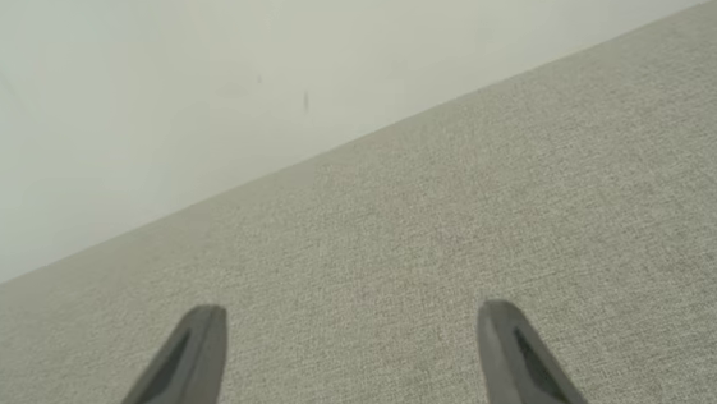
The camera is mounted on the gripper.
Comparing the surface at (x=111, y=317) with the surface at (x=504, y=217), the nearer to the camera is the surface at (x=504, y=217).
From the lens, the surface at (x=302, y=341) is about 27 centimeters away.
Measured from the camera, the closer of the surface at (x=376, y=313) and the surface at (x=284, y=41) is the surface at (x=376, y=313).
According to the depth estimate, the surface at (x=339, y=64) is 62 centimeters from the camera.
